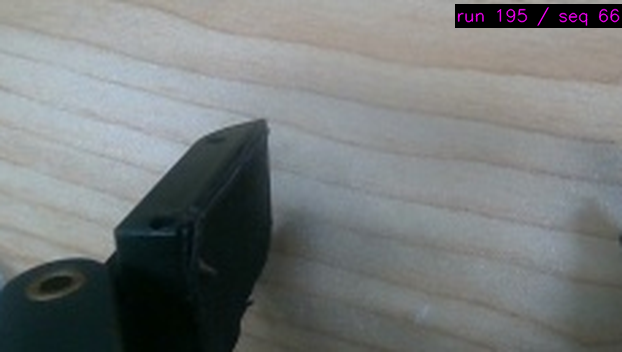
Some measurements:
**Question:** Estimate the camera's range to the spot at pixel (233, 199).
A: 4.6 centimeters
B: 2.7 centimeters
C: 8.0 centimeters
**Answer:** C

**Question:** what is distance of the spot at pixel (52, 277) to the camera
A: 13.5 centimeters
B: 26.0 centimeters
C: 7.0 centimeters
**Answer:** C

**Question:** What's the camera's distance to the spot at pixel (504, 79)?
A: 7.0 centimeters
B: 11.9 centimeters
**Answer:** B

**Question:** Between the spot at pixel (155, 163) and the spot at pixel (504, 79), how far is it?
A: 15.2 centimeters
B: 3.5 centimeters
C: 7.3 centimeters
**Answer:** C

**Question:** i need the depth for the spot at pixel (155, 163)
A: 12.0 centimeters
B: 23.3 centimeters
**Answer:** A

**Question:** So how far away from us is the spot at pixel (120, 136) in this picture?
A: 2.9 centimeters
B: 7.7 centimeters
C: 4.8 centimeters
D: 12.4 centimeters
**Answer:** D

